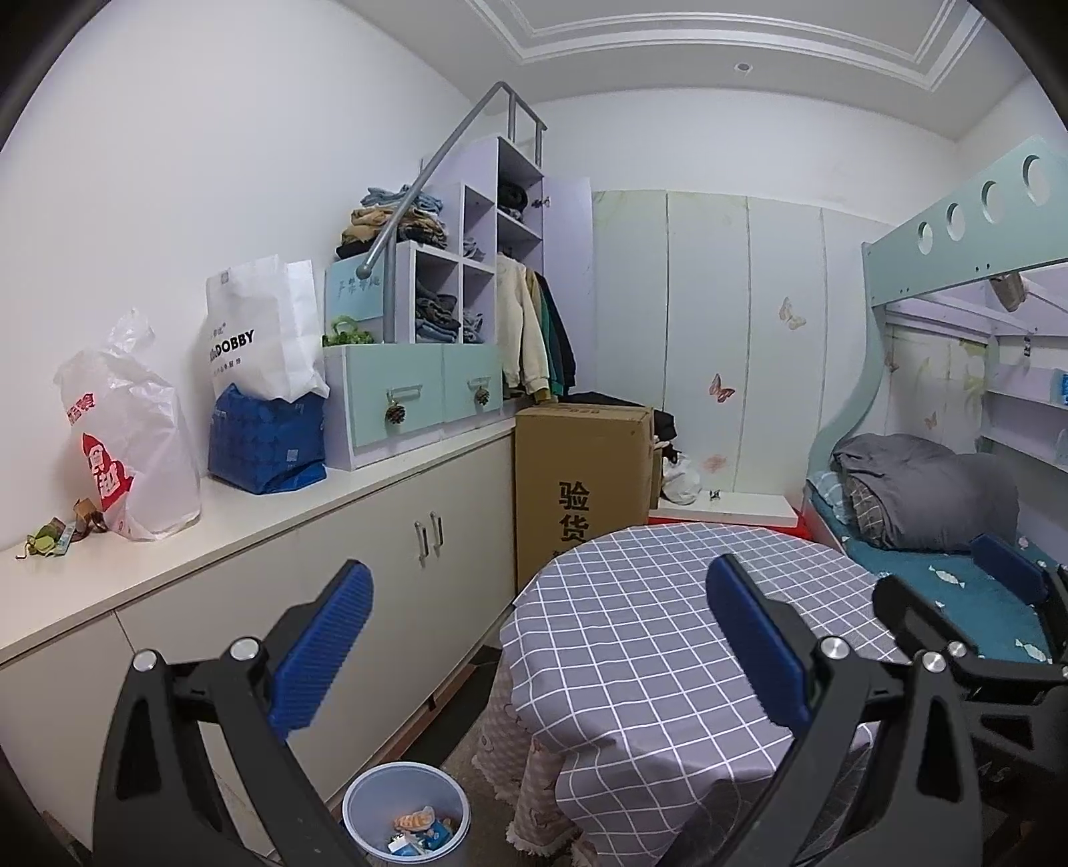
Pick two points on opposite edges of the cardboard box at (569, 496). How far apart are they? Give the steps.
Real span ≈ 47.2 cm
Endpoints: (515, 496), (649, 496)
Span in pixels = 649 − 515 = 134 px
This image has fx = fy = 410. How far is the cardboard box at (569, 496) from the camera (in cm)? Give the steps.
Distance = focal length × real span ÷ span in pixels = 410 × 47.2 ÷ 134 = 144.4 cm
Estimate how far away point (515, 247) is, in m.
1.90
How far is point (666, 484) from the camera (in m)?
1.75
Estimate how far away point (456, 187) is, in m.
1.19
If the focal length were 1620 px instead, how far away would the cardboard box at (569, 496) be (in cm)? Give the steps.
Distance = focal length × real span ÷ span in pixels = 1620 × 47.2 ÷ 134 = 570.6 cm
